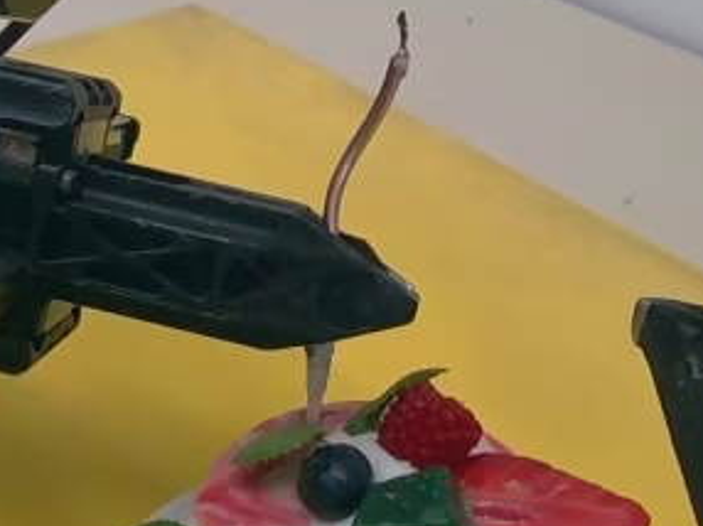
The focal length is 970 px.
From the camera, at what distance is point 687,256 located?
44.0 cm

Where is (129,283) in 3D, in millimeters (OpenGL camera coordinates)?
(-43, -4, -179)

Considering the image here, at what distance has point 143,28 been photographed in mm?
507

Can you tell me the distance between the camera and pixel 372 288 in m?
0.18

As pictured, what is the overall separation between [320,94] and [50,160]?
313mm

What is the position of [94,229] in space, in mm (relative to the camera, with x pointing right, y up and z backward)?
(-48, 6, -176)

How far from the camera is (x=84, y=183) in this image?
17.9 cm

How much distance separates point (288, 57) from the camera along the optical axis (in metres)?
0.51

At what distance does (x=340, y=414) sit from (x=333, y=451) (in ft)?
0.06

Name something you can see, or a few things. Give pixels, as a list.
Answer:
- tan-brown candle (357, 143)

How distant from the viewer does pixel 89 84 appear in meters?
0.19

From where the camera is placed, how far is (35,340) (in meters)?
0.19

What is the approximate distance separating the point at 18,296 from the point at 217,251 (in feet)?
0.13

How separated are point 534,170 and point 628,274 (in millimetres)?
91

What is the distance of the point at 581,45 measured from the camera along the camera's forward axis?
0.62 metres
